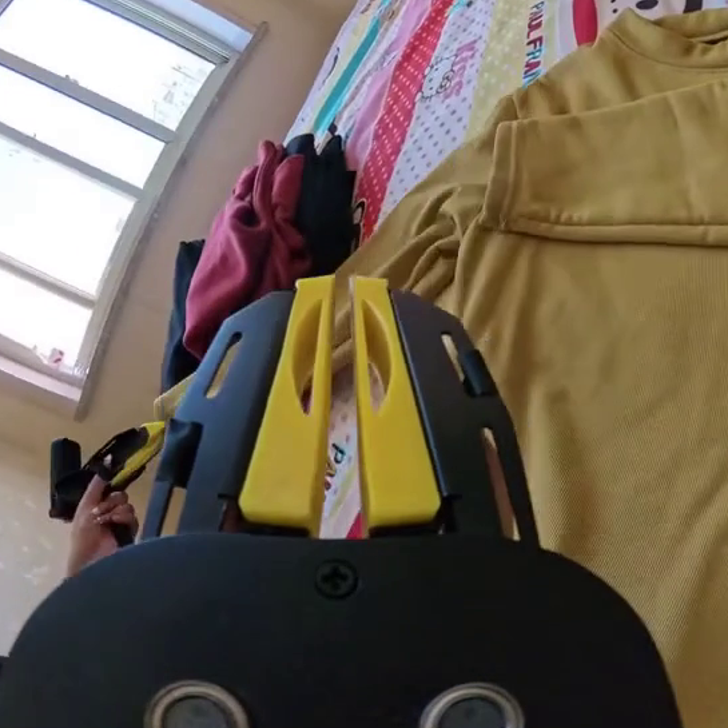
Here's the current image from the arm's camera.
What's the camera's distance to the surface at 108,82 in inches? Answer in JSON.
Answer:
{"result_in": 44.4}
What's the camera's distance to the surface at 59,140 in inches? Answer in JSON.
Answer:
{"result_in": 43.2}
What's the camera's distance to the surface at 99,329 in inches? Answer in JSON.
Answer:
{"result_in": 50.8}
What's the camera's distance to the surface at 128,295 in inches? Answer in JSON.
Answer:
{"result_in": 51.8}
